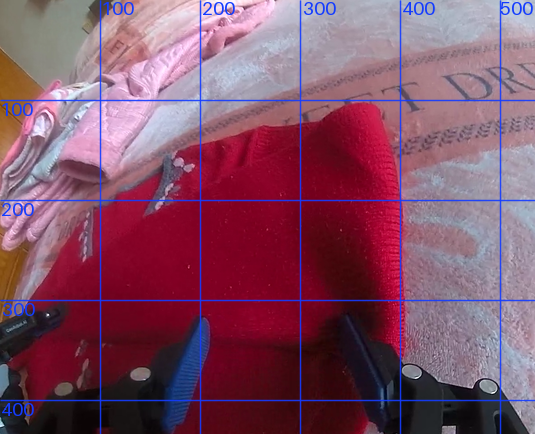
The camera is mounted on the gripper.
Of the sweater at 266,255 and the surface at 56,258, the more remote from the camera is the surface at 56,258.
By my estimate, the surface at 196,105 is 35.5 centimeters from the camera.
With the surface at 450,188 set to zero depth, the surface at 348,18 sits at 19.4 centimeters.
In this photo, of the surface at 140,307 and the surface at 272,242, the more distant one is the surface at 140,307.
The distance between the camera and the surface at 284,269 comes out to 13.4 centimeters.
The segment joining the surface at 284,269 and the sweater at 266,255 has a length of 1.4 centimeters.
